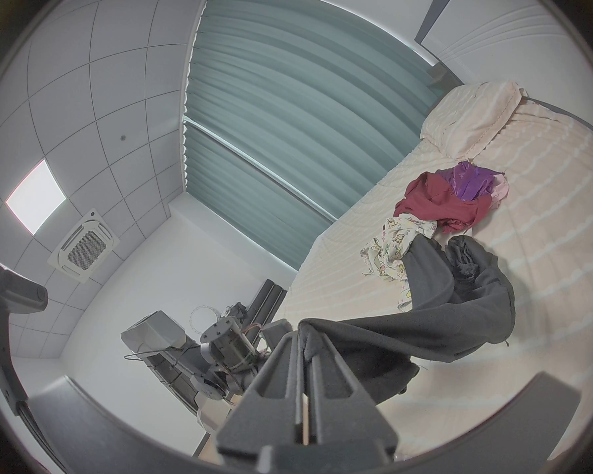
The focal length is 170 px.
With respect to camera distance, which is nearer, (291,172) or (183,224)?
(291,172)

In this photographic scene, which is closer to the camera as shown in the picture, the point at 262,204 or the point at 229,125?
the point at 229,125

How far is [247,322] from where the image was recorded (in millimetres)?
2440

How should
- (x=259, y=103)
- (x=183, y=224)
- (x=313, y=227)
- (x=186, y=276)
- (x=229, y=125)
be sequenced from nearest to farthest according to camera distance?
(x=259, y=103), (x=229, y=125), (x=313, y=227), (x=186, y=276), (x=183, y=224)

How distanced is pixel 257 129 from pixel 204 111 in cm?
84.4

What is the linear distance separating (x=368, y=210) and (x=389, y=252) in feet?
2.30

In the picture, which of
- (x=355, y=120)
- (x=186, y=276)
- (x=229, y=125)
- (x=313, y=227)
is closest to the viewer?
(x=355, y=120)

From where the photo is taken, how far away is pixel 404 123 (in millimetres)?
1121

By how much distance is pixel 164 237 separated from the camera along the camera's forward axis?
9.409 feet

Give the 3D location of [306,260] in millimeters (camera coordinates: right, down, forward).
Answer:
(103, 258, 1827)

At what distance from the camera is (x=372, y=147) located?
1.38m

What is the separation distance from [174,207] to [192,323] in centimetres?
216.9

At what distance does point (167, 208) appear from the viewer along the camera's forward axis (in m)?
2.89

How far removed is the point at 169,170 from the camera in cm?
238.0

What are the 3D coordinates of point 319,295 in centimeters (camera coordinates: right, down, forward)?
(13.7, 33.7, 96.0)

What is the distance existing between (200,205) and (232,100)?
2.17 metres

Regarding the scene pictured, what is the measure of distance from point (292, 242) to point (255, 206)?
82.3cm

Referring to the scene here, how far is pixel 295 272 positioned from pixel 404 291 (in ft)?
9.65

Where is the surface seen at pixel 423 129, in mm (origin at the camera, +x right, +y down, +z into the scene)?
(816, -708, 842)

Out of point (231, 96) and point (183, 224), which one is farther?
point (183, 224)

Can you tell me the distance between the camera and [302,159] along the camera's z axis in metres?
1.75

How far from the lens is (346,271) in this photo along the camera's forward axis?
0.86 m

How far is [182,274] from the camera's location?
106.93 inches
